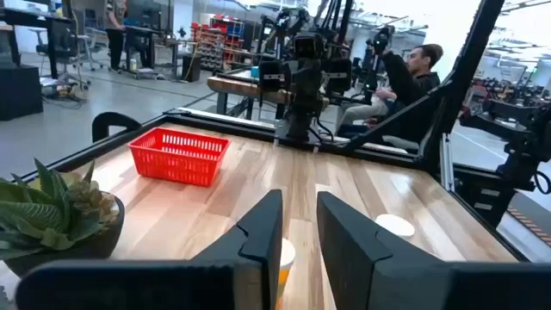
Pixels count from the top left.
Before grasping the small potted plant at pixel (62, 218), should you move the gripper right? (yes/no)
no
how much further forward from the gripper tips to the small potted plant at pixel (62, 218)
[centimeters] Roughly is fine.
~10 centimeters
